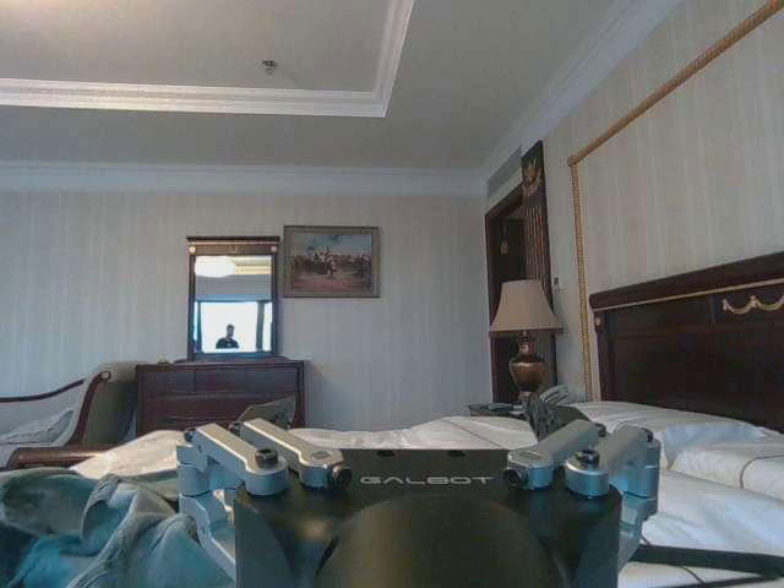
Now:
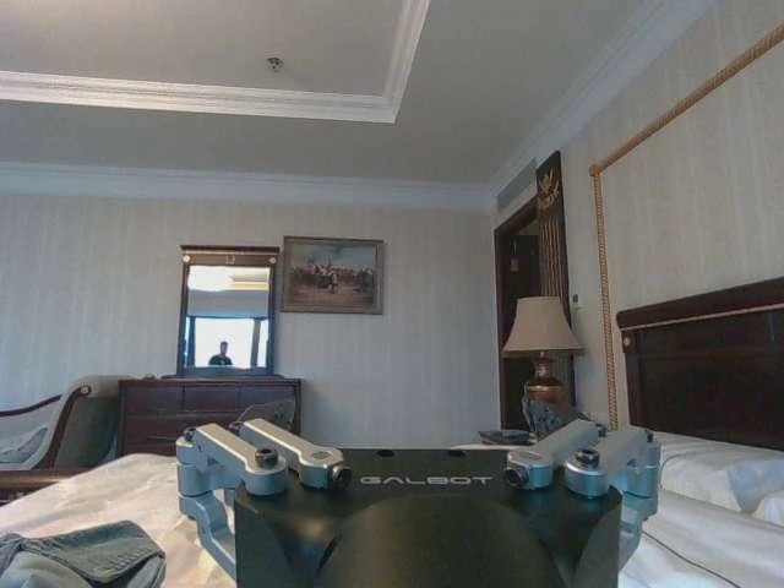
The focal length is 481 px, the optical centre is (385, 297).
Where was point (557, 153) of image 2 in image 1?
[540, 143]
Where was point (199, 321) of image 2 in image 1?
[205, 305]
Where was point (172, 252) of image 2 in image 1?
[178, 243]
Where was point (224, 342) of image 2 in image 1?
[231, 325]
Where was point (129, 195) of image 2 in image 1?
[135, 189]
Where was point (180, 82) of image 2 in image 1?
[181, 84]
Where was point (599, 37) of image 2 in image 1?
[574, 35]
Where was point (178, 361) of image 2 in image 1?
[188, 346]
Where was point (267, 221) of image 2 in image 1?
[267, 211]
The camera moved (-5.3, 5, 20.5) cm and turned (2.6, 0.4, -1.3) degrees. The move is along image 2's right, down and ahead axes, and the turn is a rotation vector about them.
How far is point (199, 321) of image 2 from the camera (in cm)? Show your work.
In image 1: (205, 305)
Lens distortion: small
Corrected for the turn = (205, 305) rotated by (-2.6, -0.4, 1.3) degrees = (200, 323)
Disparity in y = 323 − 321 = 2 px, too small to triangulate
Depth by eye ≈ 358.5 cm
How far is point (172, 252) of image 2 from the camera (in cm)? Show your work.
In image 1: (178, 243)
Lens distortion: small
Corrected for the turn = (178, 243) rotated by (-2.6, -0.4, 1.3) degrees = (176, 260)
Disparity in y = 260 − 252 = 8 px, too small to triangulate
Depth by eye ≈ 366.9 cm
